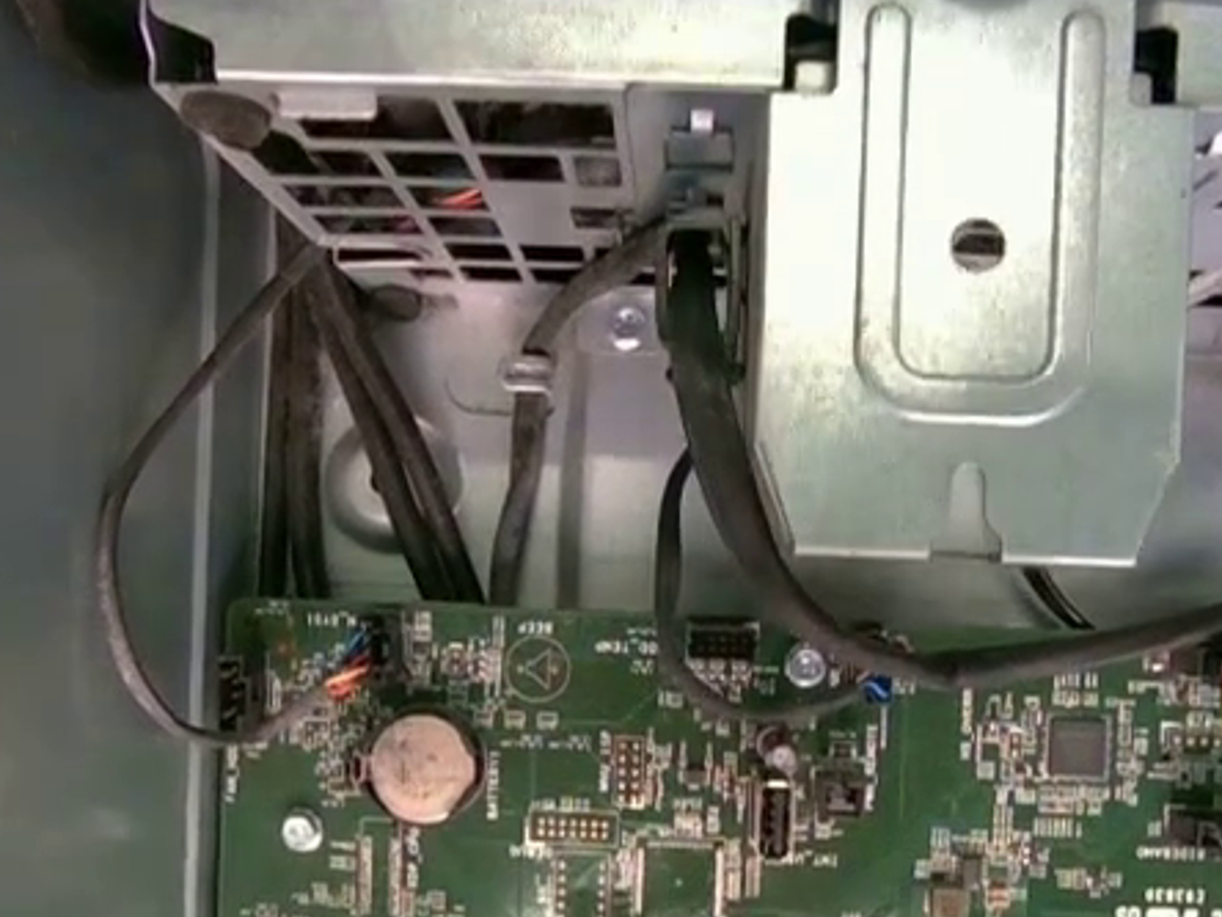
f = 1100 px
Horizontally in the photo, is the path from the coin battery to the green circuit board located at (1096, 844) to the right or to the left?
Right
For the metal bracket to reach the coin battery, which depth direction relative to the camera is needed: farther or closer?
Farther
In this wrist photo, which way must the metal bracket be shifted sideways to sit at the horizontal centre?
Left
Is the metal bracket at a larger or smaller distance from the camera than the green circuit board located at (1096, 844)? Say farther or closer.
Closer
If the robot picked up the metal bracket and carried it over to the coin battery, would it move up or down in the image?
Down
Hey, can you tell me if the coin battery is narrower than 0.9 centimetres? Answer yes or no.
No
